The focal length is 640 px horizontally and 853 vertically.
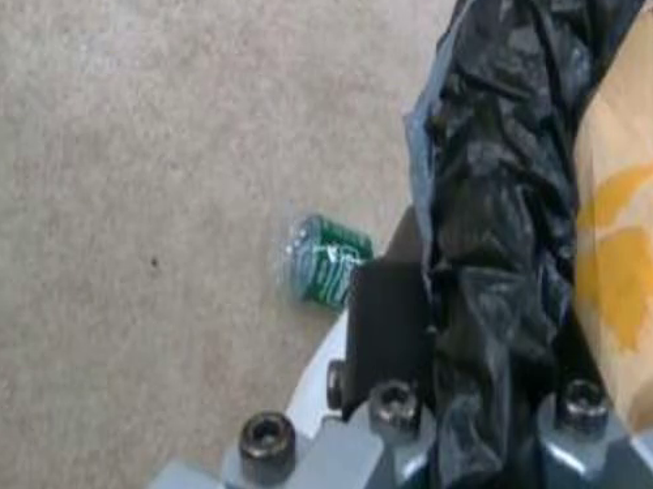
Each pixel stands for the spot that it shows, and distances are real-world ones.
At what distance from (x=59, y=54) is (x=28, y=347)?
0.23 m

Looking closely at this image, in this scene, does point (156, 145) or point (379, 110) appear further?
point (379, 110)

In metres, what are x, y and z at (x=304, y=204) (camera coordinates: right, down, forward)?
(-0.020, -0.030, 0.646)

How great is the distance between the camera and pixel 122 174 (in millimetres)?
580

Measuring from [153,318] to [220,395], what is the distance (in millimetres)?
71

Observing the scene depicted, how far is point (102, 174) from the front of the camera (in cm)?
57.2

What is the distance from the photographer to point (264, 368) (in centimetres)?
55.1

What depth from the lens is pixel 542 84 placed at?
115mm

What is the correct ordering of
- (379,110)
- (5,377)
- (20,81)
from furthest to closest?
(379,110), (20,81), (5,377)

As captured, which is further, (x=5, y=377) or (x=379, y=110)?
(x=379, y=110)

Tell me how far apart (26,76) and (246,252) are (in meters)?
0.22

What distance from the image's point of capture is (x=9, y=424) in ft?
1.50

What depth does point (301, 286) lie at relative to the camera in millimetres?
558

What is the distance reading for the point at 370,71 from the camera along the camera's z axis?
0.78m

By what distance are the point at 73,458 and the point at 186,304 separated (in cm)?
12.9

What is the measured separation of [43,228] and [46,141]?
68 mm

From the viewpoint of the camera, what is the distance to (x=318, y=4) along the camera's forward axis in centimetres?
79.6

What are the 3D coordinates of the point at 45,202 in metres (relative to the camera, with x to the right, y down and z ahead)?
(-0.226, -0.025, 0.540)

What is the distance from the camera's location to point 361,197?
0.68m

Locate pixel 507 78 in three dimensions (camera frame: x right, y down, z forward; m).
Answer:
(0.033, -0.023, 0.115)

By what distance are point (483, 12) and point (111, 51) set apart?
0.58 metres

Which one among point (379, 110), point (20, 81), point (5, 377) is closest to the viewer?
point (5, 377)
